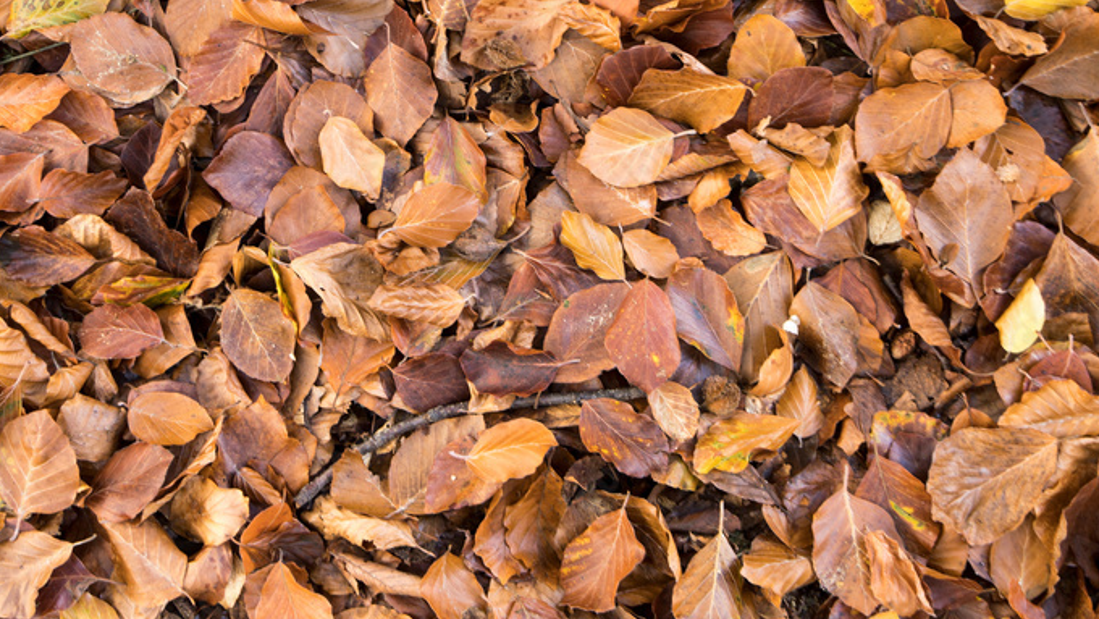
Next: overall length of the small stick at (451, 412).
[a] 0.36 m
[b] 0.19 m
b
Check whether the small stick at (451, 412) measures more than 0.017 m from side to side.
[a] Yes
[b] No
b
